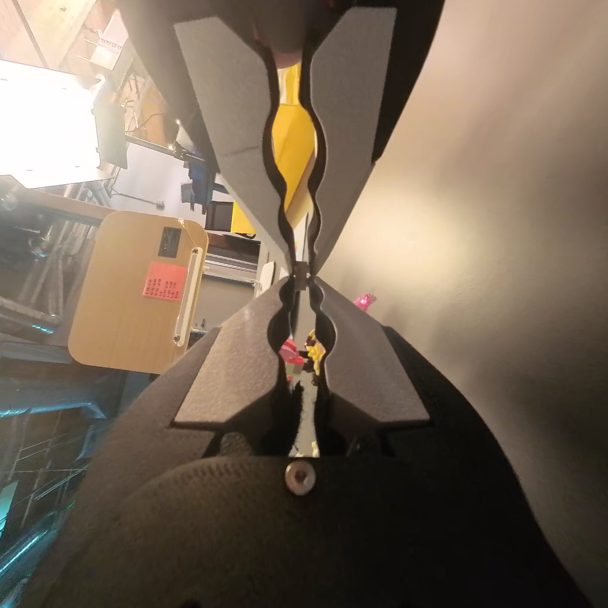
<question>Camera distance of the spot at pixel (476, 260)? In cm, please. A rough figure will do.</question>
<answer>About 12 cm</answer>
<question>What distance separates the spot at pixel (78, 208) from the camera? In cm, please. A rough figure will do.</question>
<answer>About 262 cm</answer>
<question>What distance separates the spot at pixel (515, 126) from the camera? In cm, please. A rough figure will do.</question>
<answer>About 11 cm</answer>
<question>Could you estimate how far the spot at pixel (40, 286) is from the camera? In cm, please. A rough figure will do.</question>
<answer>About 287 cm</answer>
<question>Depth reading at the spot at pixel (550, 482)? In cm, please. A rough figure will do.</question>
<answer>About 8 cm</answer>
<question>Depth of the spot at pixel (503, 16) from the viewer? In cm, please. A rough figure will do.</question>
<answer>About 13 cm</answer>
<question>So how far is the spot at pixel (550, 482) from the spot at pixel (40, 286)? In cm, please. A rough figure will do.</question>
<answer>About 414 cm</answer>
